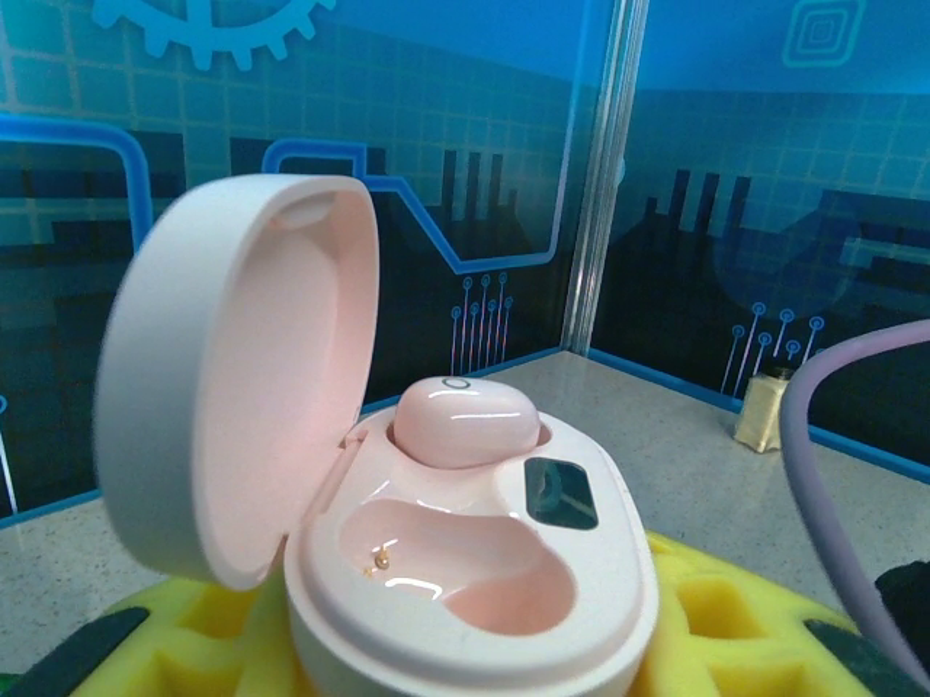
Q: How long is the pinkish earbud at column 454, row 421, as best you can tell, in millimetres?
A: approximately 22 millimetres
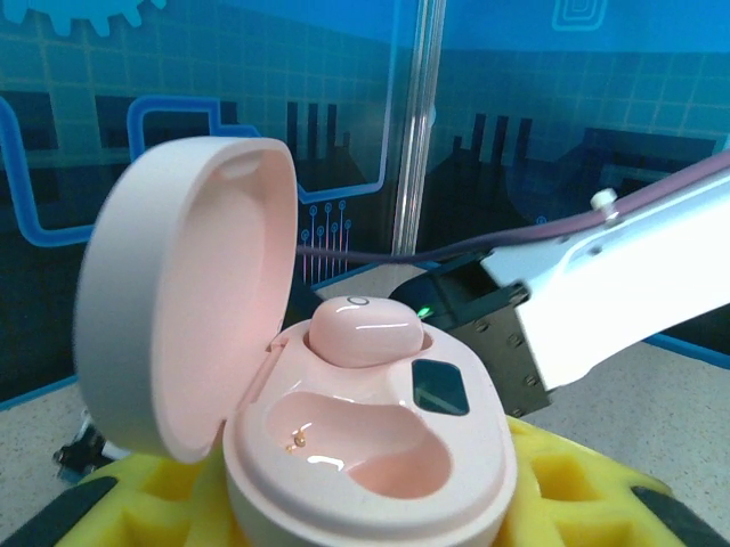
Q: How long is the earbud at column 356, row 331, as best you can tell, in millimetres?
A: approximately 21 millimetres
